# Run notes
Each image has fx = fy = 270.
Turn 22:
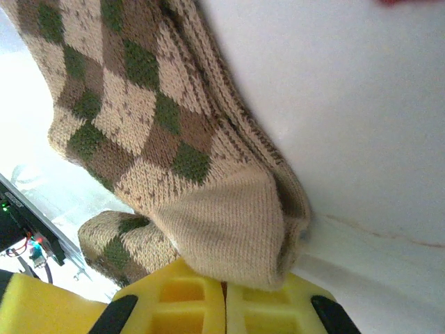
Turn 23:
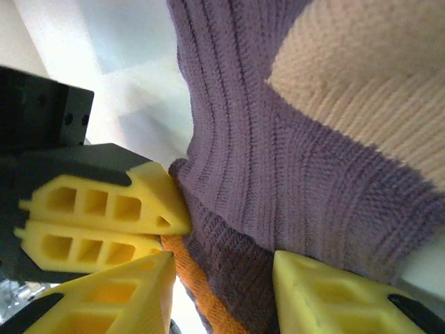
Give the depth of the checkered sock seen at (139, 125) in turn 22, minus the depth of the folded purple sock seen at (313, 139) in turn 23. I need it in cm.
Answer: 2.3 cm
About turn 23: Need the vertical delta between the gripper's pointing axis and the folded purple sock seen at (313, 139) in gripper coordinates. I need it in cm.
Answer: 4.8 cm up
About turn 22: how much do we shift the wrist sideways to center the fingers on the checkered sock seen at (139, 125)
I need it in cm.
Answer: 2.8 cm to the left
